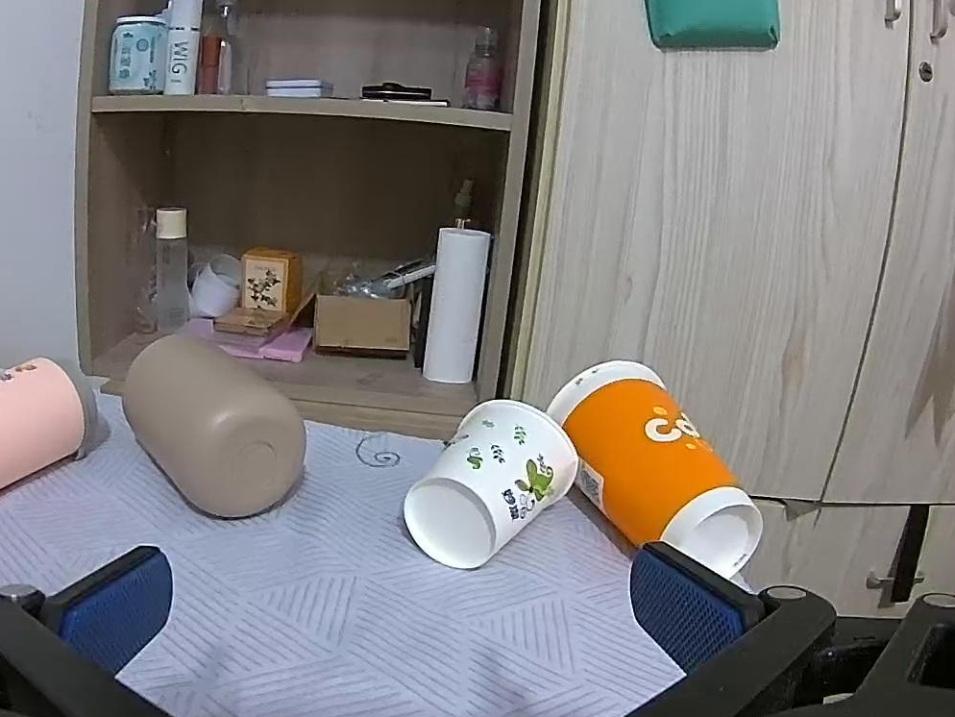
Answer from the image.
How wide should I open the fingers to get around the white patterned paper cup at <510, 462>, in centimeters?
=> Looks like 5.7 centimeters.
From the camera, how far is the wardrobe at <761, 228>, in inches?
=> Its depth is about 24.9 inches.
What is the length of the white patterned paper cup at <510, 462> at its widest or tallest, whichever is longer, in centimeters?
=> 9.9 centimeters, roughly.
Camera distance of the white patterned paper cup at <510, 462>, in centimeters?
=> The camera is 35.4 centimeters from the white patterned paper cup at <510, 462>.
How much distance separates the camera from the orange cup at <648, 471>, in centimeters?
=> About 35.9 centimeters from the camera.
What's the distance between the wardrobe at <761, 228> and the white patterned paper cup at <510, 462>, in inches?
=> Somewhere around 17.8 inches.
